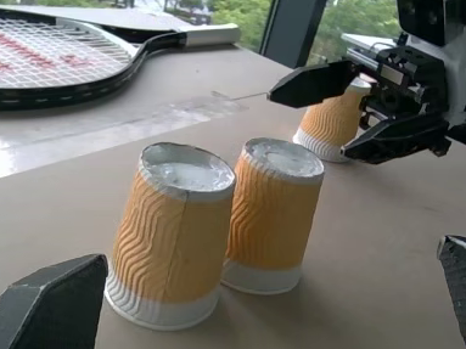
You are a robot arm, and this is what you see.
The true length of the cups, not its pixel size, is 10 cm.
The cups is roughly 6 cm across.
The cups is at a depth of 24 cm.
